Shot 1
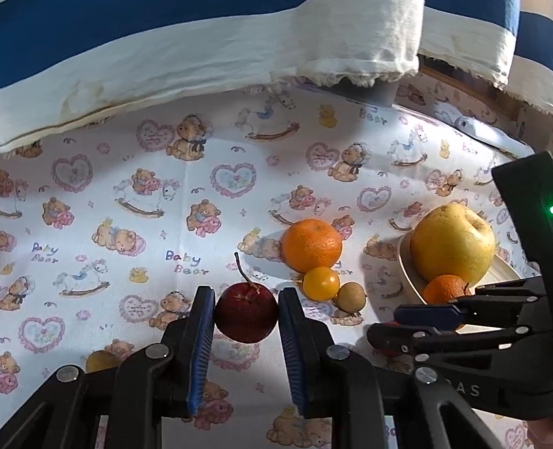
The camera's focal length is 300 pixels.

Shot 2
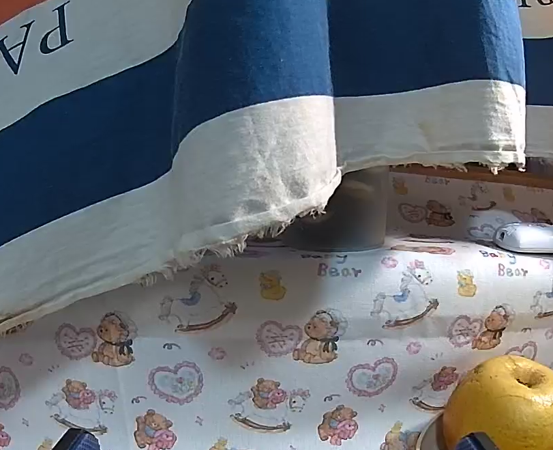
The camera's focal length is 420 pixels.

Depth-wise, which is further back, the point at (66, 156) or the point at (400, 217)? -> The point at (400, 217).
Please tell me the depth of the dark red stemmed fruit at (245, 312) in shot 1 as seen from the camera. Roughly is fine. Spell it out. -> Eleven centimetres.
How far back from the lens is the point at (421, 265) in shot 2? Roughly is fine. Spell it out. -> Twenty-seven centimetres.
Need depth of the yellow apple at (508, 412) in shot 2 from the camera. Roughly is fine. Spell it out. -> Twenty centimetres.
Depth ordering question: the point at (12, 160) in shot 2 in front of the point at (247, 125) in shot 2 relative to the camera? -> No.
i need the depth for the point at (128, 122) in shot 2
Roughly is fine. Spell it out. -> Twenty centimetres.
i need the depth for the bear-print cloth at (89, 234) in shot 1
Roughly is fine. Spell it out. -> Twenty-two centimetres.
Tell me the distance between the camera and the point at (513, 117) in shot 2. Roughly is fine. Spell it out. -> Twenty centimetres.
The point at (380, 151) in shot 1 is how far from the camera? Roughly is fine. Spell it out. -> Twenty-four centimetres.
